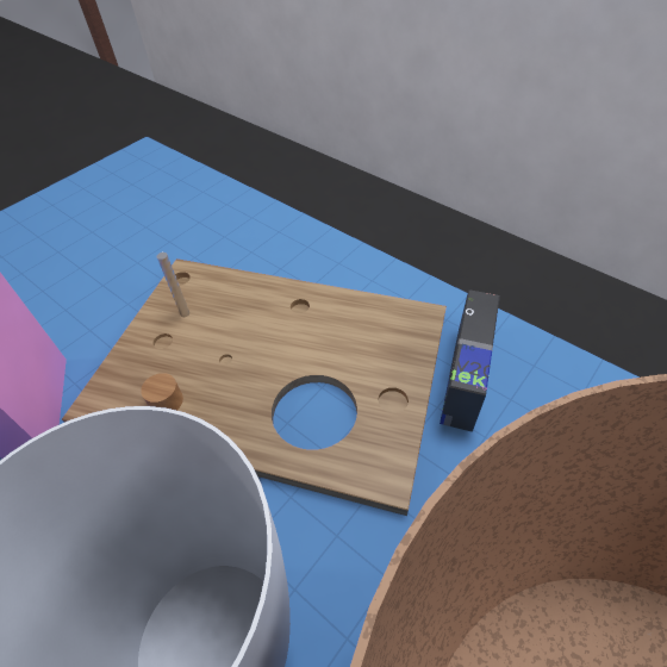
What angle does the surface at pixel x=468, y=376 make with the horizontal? 0 deg
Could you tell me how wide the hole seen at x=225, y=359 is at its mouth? 9 mm
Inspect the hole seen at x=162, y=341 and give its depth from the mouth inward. 3 mm
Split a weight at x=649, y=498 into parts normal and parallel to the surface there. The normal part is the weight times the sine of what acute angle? 15 deg
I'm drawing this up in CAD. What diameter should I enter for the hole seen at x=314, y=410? 53 mm
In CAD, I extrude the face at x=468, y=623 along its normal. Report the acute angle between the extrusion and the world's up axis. 65 deg
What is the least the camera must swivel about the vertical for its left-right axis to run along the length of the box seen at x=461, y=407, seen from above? 72 deg
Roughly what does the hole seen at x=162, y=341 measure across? 14 mm
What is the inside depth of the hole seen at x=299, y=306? 5 mm
